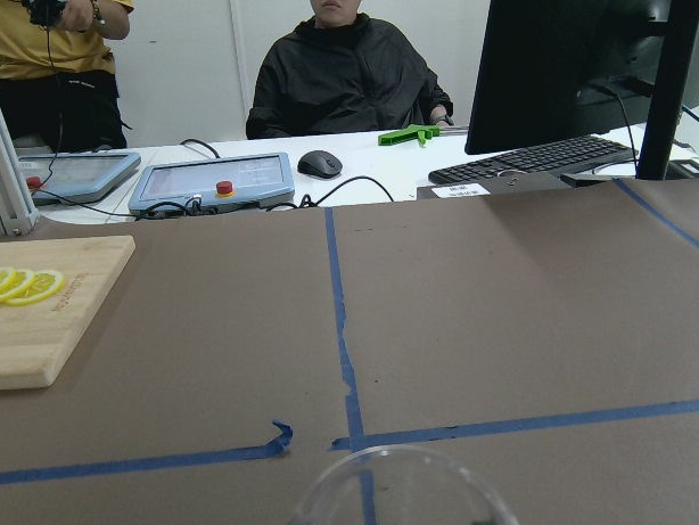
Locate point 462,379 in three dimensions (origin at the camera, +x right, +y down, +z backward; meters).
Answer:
(0.088, 0.092, -0.412)

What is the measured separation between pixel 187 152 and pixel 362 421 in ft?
3.42

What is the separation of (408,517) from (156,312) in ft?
1.06

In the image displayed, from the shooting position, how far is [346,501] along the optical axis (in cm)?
29.9

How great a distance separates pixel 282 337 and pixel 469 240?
261 mm

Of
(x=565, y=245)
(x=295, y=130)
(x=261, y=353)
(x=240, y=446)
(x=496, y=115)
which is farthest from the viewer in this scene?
(x=295, y=130)

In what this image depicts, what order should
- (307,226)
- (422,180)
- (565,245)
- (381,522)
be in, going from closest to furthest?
(381,522) → (565,245) → (307,226) → (422,180)

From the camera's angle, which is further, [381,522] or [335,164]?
[335,164]

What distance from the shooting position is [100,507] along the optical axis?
0.33 metres

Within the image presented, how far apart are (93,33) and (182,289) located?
1384 mm

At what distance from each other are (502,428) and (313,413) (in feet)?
0.44

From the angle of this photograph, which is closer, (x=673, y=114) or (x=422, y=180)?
(x=673, y=114)

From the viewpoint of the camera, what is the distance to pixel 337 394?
1.317 feet

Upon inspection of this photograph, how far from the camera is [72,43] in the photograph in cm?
152.0

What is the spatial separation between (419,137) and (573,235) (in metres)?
0.70

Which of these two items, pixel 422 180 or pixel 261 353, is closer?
pixel 261 353

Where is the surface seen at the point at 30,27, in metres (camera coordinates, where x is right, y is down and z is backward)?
(-0.888, -0.652, -1.454)

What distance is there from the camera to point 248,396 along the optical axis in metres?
0.40

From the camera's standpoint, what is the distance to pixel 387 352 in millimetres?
443

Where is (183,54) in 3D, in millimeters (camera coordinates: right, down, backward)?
(-734, -924, -2332)

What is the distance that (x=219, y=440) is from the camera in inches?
14.49

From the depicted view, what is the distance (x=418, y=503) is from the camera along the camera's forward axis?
0.29 m

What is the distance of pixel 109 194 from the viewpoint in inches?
41.62
